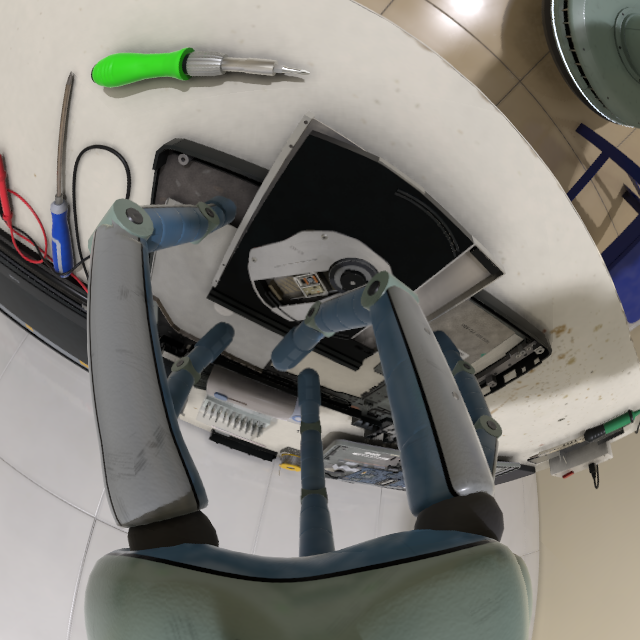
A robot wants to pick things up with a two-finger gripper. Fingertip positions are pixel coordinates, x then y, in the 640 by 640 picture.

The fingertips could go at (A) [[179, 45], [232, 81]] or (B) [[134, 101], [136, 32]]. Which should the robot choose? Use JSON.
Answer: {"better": "B", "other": "too_narrow"}

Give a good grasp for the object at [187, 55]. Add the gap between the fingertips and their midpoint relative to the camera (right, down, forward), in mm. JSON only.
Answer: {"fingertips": [[190, 96], [193, 29]], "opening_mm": 38, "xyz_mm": [-64, -127, 98]}

